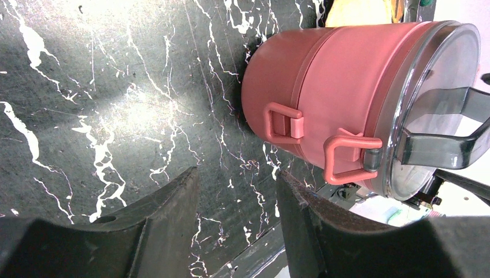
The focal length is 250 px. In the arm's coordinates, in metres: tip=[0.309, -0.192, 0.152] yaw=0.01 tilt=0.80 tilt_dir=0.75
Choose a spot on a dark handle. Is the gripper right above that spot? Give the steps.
Dark handle: at (446, 152)
Spot straight below the gripper: (155, 120)
Gap right in the image ≈ 0.117 m
Gap up in the image ≈ 0.006 m (measured in the arm's xy plane; from this camera angle, the point appears below the landing spot)
Image right, in the arm's axes = (cos(yaw), sin(yaw)) = (cos(0.01), sin(0.01)) = (1.000, 0.010)
Image up, in the arm's axes = (-sin(yaw), cos(yaw)) = (-0.010, 1.000)
Move = gap right · image right + gap up · image up = 0.117 · (1.000, 0.010) + 0.006 · (-0.010, 1.000) = (0.117, 0.007) m
Target = tip + move = (0.309, -0.192) + (0.117, 0.007) = (0.426, -0.185) m
Length of the move = √(0.117² + 0.007²) = 0.117 m
Lined up (within 0.02 m)? 0.117 ≥ 0.02, so no
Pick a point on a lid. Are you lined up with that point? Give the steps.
Lid: at (440, 66)
Spot straight below the gripper: (155, 120)
Gap right in the image ≈ 0.131 m
Gap up in the image ≈ 0.058 m
Image right, in the arm's axes = (cos(yaw), sin(yaw)) = (cos(0.01), sin(0.01)) = (1.000, 0.010)
Image up, in the arm's axes = (-sin(yaw), cos(yaw)) = (-0.010, 1.000)
Move = gap right · image right + gap up · image up = 0.131 · (1.000, 0.010) + 0.058 · (-0.010, 1.000) = (0.130, 0.059) m
Target = tip + move = (0.309, -0.192) + (0.130, 0.059) = (0.439, -0.133) m
Length of the move = √(0.130² + 0.059²) = 0.143 m
Lined up (within 0.02 m)? 0.143 ≥ 0.02, so no
